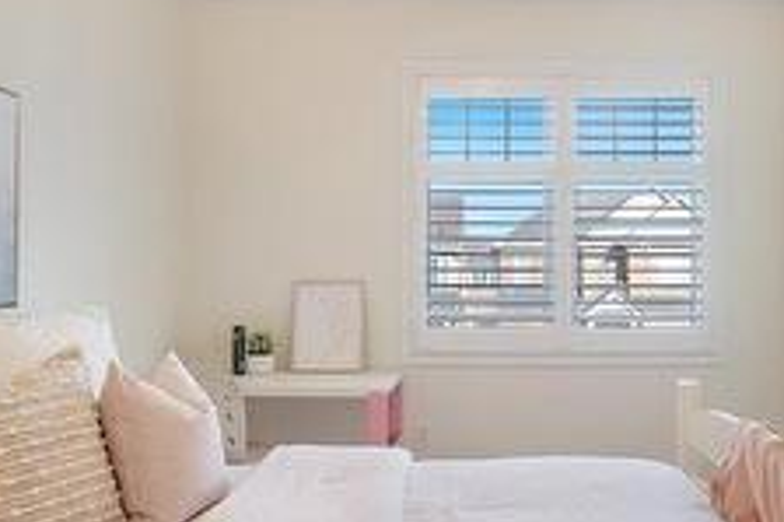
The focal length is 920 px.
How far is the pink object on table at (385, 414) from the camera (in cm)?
369.5
